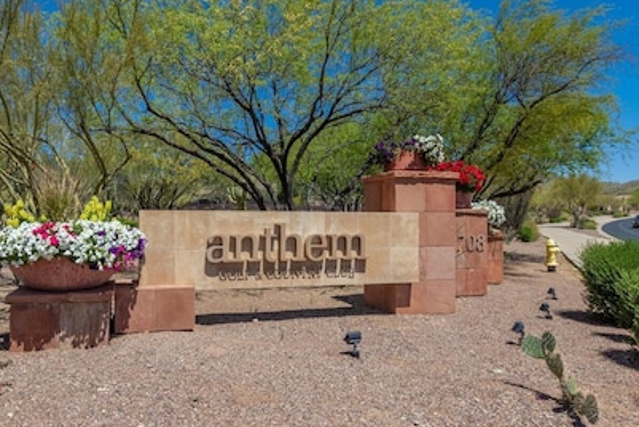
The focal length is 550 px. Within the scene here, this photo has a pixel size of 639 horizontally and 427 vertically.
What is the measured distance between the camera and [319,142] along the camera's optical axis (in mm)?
15689

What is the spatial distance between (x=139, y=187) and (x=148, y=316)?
16.4 meters

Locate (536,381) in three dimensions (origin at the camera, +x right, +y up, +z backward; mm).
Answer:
(1954, -1538, -5384)

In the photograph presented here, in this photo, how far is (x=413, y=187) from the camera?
867 cm

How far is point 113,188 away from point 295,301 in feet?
41.7

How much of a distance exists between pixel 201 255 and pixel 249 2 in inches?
203

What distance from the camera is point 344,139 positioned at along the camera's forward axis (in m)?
14.8

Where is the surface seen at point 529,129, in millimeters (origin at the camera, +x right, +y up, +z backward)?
(5485, 2227, -15452)

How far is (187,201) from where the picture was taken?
2831 centimetres

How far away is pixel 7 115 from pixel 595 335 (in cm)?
917

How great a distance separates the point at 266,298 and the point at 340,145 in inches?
210

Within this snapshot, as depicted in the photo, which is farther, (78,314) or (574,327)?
(574,327)

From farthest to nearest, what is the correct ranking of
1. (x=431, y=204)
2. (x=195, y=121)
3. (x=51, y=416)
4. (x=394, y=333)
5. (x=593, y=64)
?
(x=593, y=64) → (x=195, y=121) → (x=431, y=204) → (x=394, y=333) → (x=51, y=416)

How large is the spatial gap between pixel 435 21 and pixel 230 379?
824 centimetres

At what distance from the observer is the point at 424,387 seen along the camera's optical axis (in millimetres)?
5061

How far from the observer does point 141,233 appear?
248 inches

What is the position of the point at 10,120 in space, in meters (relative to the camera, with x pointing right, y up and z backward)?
(-5.17, 1.56, -8.65)

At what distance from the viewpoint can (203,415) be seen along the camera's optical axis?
163 inches

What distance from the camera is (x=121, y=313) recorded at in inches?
256

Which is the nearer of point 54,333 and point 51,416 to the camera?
point 51,416

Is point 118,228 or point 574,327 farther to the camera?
point 574,327

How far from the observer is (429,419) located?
4.30m

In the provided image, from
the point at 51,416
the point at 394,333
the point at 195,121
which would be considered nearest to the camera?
the point at 51,416
